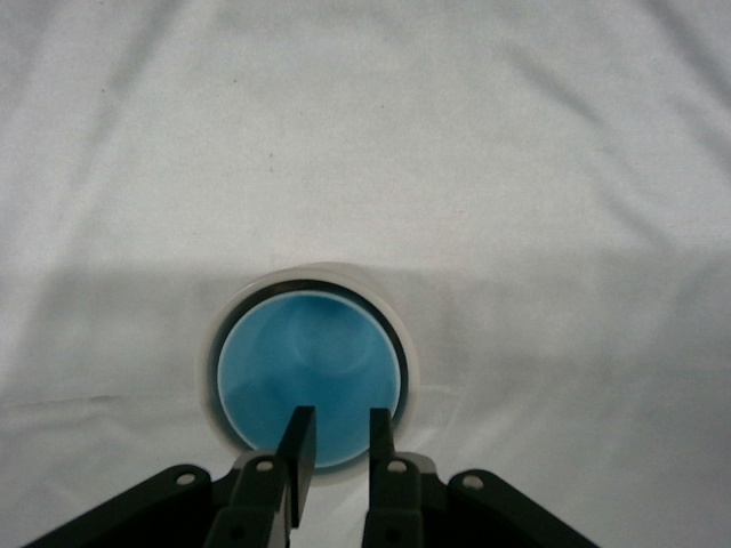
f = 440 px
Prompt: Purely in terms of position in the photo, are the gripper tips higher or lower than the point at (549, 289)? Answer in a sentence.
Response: In the photo, the gripper tips appear lower than the point at (549, 289).

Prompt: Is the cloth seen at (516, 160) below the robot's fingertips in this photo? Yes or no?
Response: No.

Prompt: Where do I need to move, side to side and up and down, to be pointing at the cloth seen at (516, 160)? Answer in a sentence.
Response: To center the cloth seen at (516, 160) on the tool axis, the gripper moves 0.095 m to the right and 0.122 m up.

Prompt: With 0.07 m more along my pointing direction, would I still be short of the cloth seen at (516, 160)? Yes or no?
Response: yes

